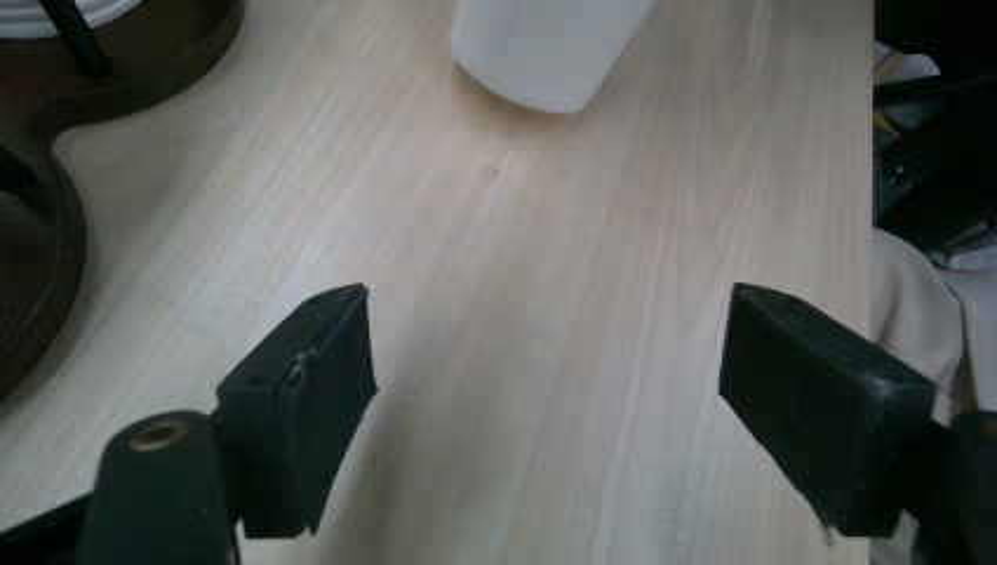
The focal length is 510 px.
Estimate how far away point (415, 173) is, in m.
0.165
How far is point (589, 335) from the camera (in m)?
0.157
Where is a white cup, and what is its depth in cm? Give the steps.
Pixel: (537, 48)
Edge pixels: (457, 56), (617, 56)
Apparent size = 617 - 457 = 160 px
Physical size ≈ 5.2 cm
Distance = focal length × physical size / apparent size = 510 × 5.2 / 160 = 16.6 cm
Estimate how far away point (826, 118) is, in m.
0.231
